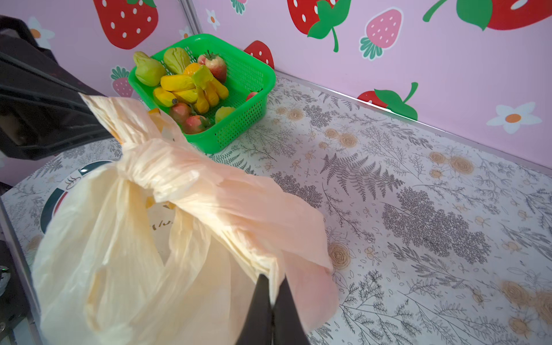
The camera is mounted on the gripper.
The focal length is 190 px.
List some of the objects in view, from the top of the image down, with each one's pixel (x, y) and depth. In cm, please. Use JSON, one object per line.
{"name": "yellow banana", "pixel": [191, 68], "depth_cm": 48.3}
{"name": "green pear", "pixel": [149, 71], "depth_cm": 50.7}
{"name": "green plastic basket", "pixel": [249, 82], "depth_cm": 53.0}
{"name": "yellow banana", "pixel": [175, 82], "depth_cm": 47.5}
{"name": "yellow banana", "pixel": [222, 91], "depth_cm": 49.8}
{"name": "yellow banana", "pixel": [163, 97], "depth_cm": 47.2}
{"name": "yellow banana", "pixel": [189, 97], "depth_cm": 48.4}
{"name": "yellow banana", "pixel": [212, 97], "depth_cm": 48.3}
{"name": "yellow banana", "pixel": [201, 106], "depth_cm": 48.1}
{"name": "red apple", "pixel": [180, 112], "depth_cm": 47.8}
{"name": "green pear", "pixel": [221, 113], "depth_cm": 44.6}
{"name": "red apple", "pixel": [195, 124], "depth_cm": 44.7}

